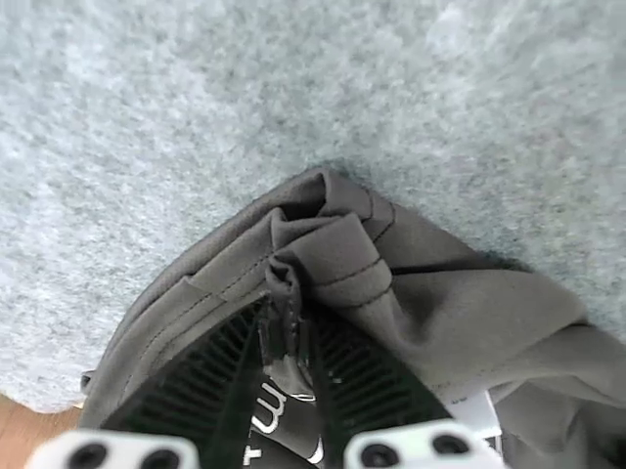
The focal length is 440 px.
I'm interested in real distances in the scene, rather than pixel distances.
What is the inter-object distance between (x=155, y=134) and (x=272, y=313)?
54mm

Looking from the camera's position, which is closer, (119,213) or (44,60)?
(44,60)

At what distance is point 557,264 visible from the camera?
0.418 feet

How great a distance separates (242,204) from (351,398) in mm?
57

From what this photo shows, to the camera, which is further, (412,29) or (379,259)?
(379,259)

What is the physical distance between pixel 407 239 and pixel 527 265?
0.040 meters

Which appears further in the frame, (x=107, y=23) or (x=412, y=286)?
(x=412, y=286)

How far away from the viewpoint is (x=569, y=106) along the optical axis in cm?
9.4

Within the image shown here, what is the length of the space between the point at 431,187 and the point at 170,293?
0.275ft

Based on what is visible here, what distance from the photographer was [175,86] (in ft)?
0.319

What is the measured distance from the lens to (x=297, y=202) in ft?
0.362

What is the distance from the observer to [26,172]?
11.8 cm

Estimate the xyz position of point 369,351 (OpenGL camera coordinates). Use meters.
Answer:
(0.015, -0.028, -0.103)

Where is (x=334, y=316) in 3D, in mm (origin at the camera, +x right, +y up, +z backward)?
(8, -22, -117)

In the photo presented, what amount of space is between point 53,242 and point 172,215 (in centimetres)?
4.3

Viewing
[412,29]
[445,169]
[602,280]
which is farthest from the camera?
[602,280]

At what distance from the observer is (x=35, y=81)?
0.099 metres

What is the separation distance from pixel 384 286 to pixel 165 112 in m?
0.067

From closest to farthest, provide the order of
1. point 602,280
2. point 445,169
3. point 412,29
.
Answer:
1. point 412,29
2. point 445,169
3. point 602,280

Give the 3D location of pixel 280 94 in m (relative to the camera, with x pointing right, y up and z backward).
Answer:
(-0.005, 0.030, -0.097)

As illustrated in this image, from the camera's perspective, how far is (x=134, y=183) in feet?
0.388

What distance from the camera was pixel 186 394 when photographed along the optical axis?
0.090 meters

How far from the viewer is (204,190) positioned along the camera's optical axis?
0.386 ft
